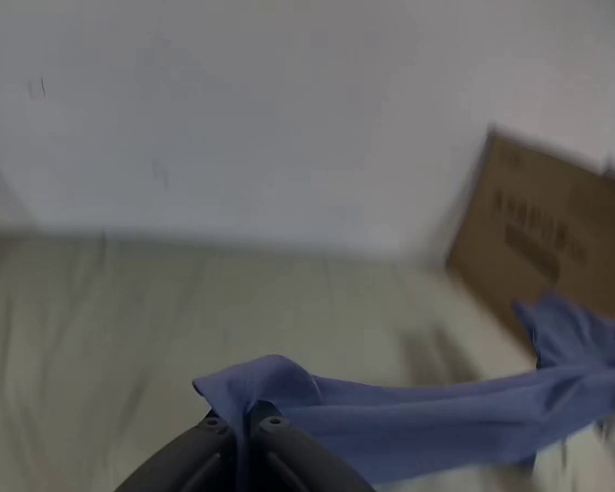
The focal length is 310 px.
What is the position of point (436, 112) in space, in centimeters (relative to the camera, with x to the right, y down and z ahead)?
(37.3, -37.4, 79.9)

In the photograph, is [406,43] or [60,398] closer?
[60,398]

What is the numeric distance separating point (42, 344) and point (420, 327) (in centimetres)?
69.9

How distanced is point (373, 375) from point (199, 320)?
0.982 feet

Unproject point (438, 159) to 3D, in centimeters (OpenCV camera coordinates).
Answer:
(39.3, -25.6, 86.4)

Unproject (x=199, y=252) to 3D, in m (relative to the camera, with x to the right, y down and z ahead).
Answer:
(-0.251, 0.013, 0.693)

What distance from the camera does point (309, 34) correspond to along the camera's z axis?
2.072 feet

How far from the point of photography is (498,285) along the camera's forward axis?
2.662 ft

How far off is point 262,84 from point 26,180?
64.5cm

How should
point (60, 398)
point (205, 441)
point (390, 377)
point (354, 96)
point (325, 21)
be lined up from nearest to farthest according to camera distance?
point (205, 441) → point (60, 398) → point (390, 377) → point (325, 21) → point (354, 96)

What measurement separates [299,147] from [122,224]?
1.607 feet

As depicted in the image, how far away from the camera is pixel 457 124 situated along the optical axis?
830 mm

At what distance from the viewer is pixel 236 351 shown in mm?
439

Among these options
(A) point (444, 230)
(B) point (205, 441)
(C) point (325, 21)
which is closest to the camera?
(B) point (205, 441)

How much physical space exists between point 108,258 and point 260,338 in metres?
0.386

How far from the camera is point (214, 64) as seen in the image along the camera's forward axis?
607 mm

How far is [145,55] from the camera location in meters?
0.549

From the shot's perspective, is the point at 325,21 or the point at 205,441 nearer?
the point at 205,441

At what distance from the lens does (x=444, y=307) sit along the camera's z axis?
751mm

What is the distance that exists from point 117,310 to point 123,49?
0.572 metres

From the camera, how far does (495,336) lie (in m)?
0.685

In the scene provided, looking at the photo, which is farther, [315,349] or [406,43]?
[406,43]

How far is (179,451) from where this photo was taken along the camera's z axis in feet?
0.219
